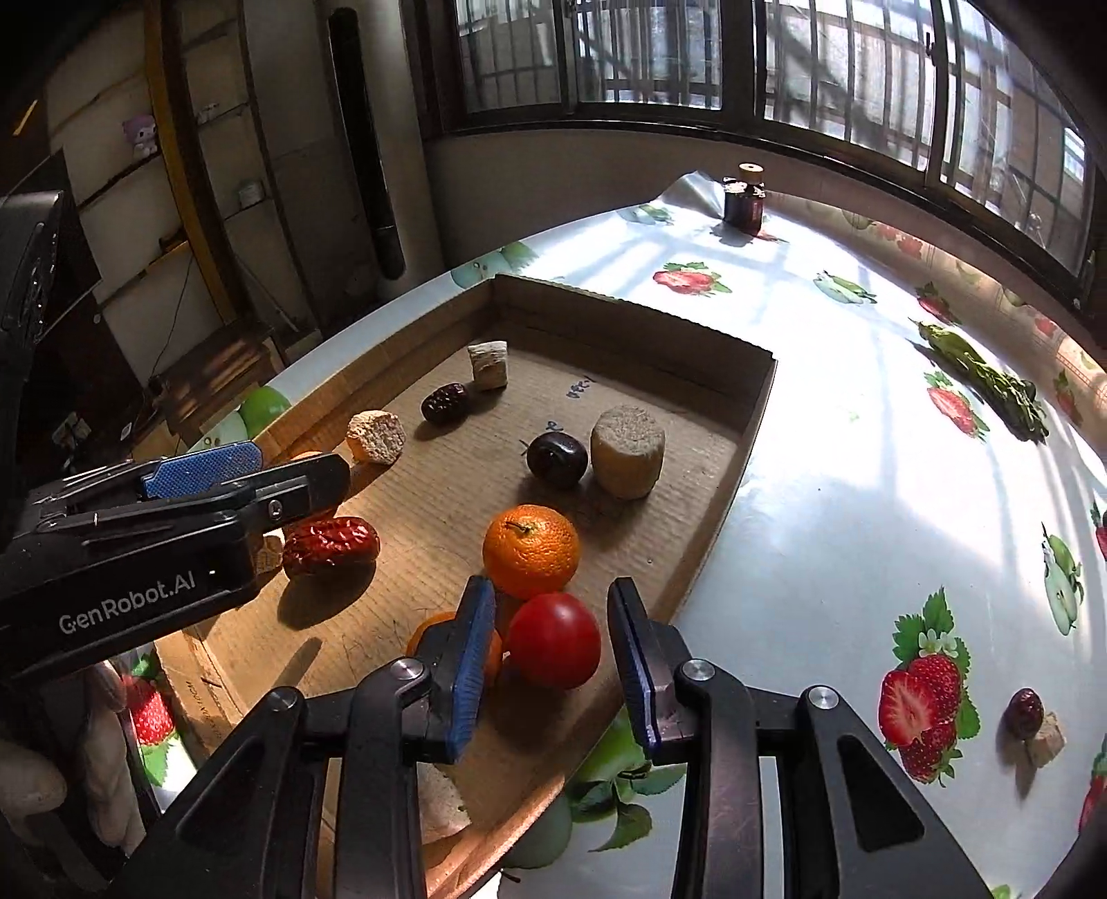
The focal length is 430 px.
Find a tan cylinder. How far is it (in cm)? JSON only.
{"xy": [628, 450], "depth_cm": 16.7}
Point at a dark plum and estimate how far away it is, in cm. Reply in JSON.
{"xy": [557, 457], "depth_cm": 18.2}
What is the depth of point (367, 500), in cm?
19.7
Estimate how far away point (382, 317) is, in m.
0.28
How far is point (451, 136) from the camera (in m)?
1.34
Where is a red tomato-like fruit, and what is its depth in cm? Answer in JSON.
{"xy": [554, 640], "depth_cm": 11.8}
